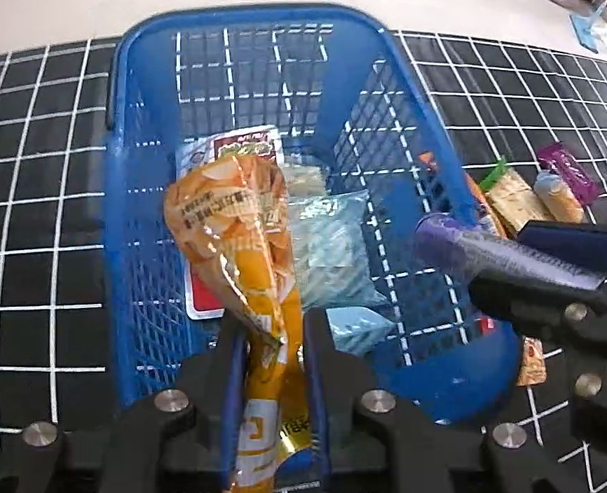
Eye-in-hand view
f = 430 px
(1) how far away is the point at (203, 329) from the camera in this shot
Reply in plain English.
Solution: The estimated depth of the point at (203, 329) from the camera is 28.5 cm.
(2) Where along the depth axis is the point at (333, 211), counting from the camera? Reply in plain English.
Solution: The distance between the camera and the point at (333, 211) comes out to 27.4 cm.
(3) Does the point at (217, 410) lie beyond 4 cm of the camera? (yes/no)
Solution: yes
